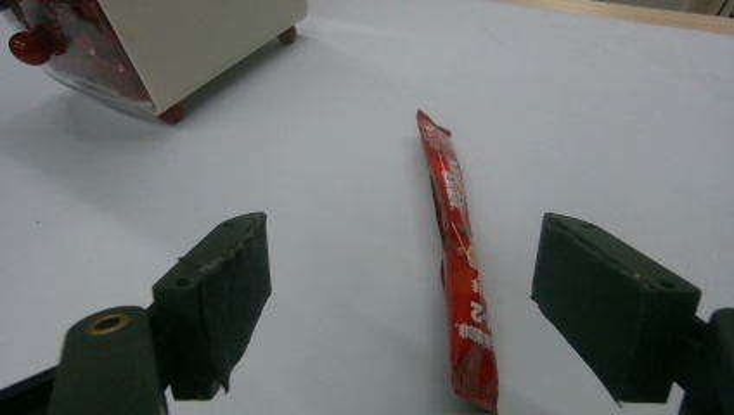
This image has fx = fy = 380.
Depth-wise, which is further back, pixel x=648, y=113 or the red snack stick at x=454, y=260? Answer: pixel x=648, y=113
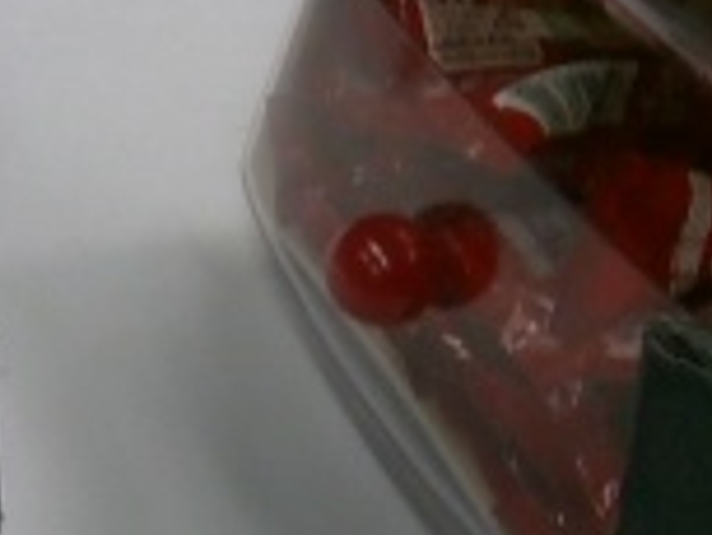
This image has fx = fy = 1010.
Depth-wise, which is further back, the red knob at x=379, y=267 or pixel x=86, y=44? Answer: pixel x=86, y=44
